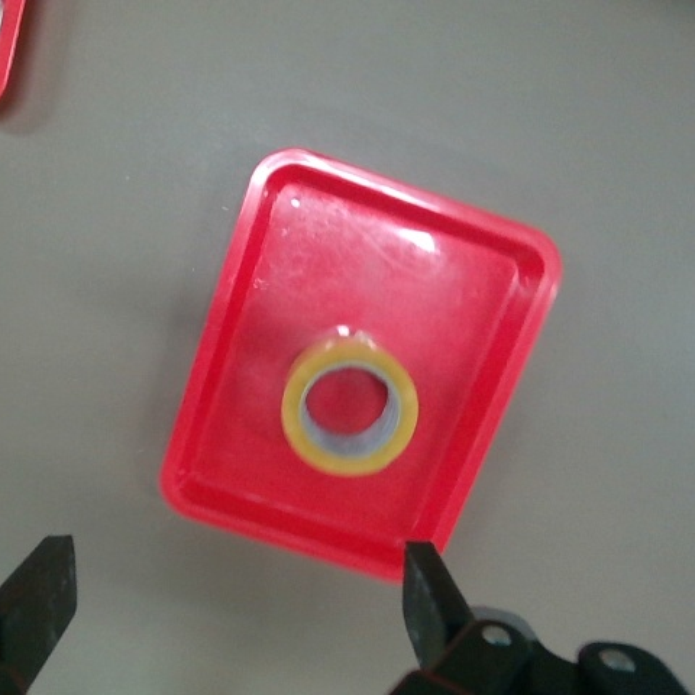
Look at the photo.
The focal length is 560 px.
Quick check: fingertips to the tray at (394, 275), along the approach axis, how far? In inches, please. 13.1 inches
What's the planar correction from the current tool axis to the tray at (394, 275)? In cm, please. right by 11.1 centimeters, up by 8.6 centimeters
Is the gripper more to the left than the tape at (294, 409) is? yes
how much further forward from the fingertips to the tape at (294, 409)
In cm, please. 30.1 centimeters
